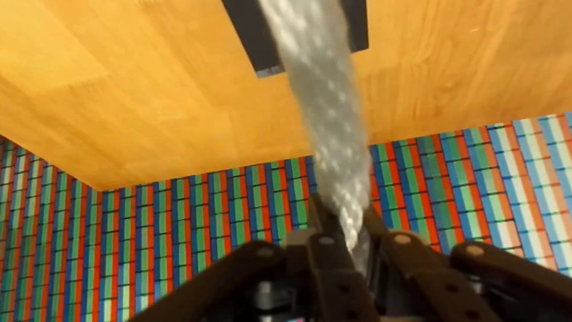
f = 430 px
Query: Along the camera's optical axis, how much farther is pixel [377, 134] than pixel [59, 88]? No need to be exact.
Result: 139 millimetres
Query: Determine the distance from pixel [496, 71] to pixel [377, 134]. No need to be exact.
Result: 133 millimetres
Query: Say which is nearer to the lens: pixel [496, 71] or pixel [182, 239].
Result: pixel [496, 71]
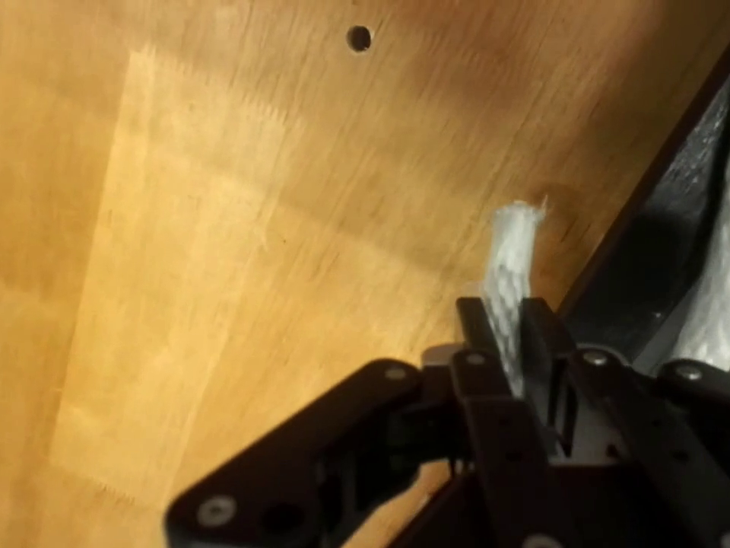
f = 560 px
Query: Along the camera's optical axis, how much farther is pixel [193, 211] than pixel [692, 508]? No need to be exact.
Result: 192 millimetres
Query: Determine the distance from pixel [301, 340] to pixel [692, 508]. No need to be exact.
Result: 222 millimetres
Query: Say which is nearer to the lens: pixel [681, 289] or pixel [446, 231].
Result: pixel [681, 289]
